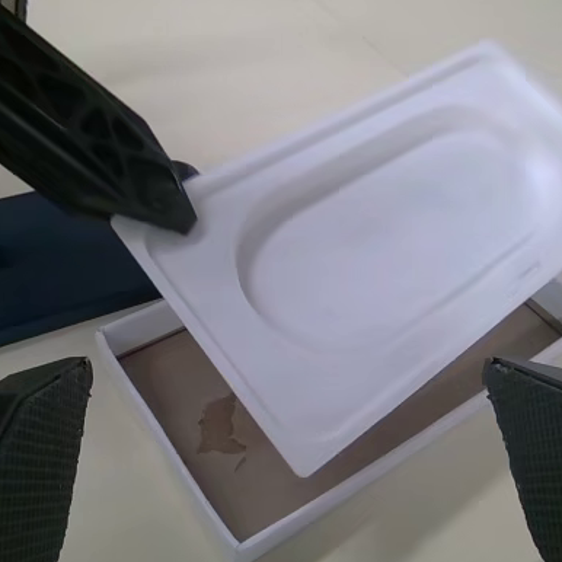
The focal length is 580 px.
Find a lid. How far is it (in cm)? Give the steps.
Pixel: (351, 254)
Opposite edges: (316, 127), (477, 338)
Span in the image = √((477 − 316)² + (338 − 127)²) = 265 px
Actual span ≈ 8.0 cm
Depth = focal length × actual span ÷ span in the image = 580 × 8.0 ÷ 265 = 17.5 cm
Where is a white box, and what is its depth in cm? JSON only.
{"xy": [555, 305], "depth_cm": 23.3}
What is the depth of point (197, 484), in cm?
17.5
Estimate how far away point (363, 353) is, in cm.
16.2
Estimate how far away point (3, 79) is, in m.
0.13
